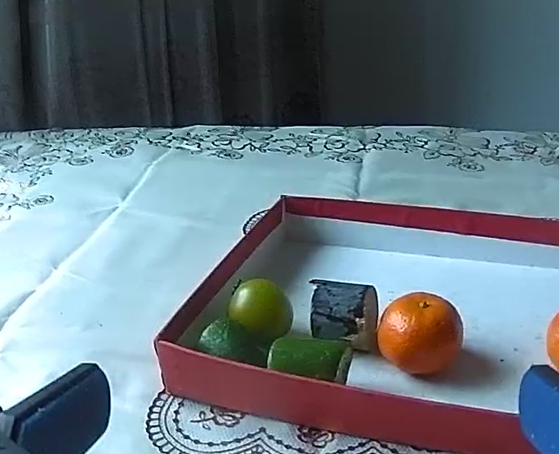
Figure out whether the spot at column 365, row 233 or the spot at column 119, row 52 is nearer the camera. The spot at column 365, row 233.
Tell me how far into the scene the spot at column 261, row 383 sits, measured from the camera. Around 278 millimeters.
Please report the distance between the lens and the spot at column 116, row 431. Around 286 millimeters.
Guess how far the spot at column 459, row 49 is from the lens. Around 1241 millimeters.
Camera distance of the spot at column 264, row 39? Around 1286 millimeters.
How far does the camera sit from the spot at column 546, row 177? Around 554 millimeters.
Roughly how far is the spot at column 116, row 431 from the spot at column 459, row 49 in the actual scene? Around 1161 millimeters.
